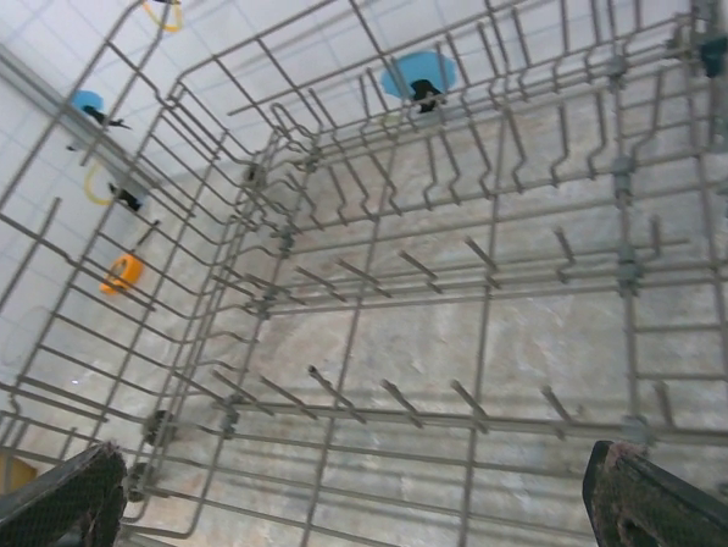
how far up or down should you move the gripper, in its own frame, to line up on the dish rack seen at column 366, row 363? Down by 160 mm
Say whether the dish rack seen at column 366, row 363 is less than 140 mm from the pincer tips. No
